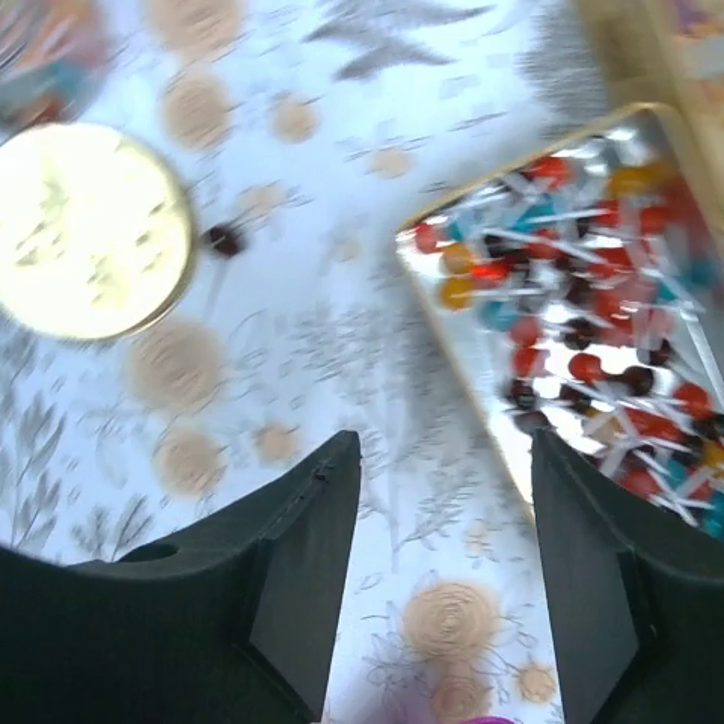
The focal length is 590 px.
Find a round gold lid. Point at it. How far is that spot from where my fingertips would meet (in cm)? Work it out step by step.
Where the fingertips would meet: at (446, 445), depth: about 14.9 cm
Round gold lid: at (80, 225), depth: about 23.2 cm
Forward = object depth - fingertip depth = 23.2 - 14.9 = 8.3 cm
Right of the fingertips: about -14.5 cm
Down from the fingertips: about -7.6 cm
Straight-line distance = sqrt(forward^2 + right^2 + down^2) = sqrt(8.3^2 + (-14.5)^2 + (-7.6)^2) = 18.4 cm
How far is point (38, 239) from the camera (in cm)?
23.1
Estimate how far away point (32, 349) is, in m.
0.242
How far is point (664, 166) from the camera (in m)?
0.234
